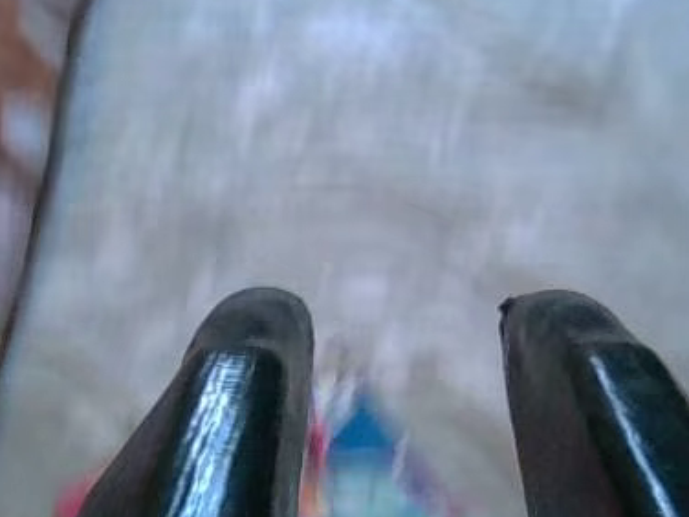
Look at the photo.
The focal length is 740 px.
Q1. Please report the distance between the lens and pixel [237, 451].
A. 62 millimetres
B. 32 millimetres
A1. A

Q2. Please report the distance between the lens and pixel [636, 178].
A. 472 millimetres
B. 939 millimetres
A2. A

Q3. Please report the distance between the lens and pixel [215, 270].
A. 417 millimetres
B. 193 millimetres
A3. A

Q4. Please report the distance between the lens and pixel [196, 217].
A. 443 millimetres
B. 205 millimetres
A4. A

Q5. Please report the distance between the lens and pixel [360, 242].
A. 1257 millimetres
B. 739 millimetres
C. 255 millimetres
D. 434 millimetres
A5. D

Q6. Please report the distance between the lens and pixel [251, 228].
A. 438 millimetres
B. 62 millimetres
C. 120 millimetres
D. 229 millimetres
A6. A

